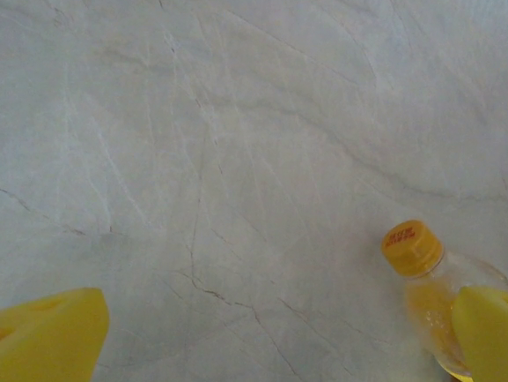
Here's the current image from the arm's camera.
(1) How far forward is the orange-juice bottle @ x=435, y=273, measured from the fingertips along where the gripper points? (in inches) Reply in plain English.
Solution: The orange-juice bottle @ x=435, y=273 is 3.3 inches ahead.
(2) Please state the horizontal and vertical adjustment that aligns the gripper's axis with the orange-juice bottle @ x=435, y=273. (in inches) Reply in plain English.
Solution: You'd move 3.5 inches to the right and 2.5 inches down.
